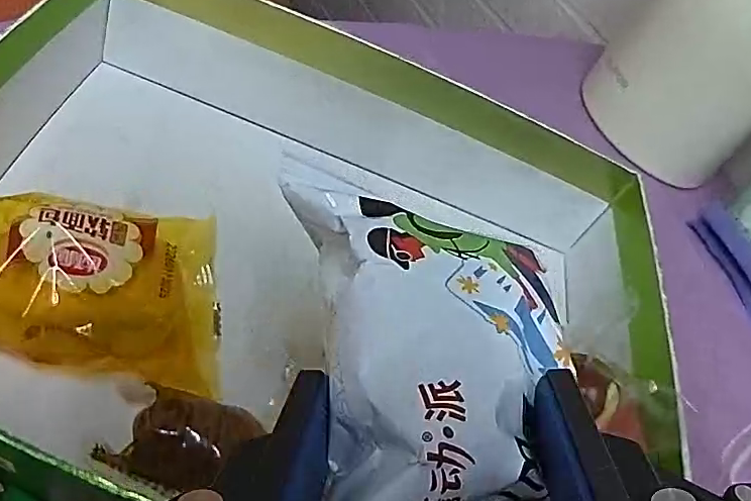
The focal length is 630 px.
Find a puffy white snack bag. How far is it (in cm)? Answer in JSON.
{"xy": [441, 320], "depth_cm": 12.1}
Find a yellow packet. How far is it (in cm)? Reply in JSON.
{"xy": [48, 280], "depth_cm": 16.2}
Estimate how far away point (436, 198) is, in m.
0.322
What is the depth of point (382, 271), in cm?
12.3
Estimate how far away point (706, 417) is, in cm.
31.0
